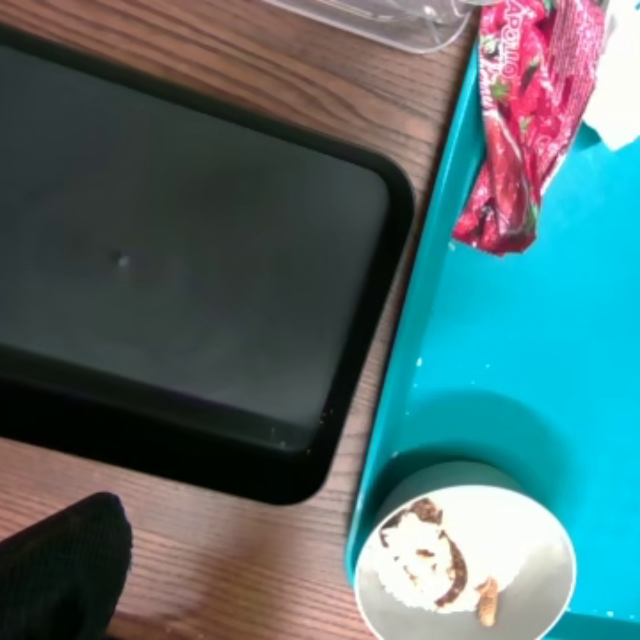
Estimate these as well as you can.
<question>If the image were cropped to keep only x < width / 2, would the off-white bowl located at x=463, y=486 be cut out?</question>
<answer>Yes</answer>
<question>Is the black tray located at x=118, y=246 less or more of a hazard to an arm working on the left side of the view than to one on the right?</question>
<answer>More</answer>
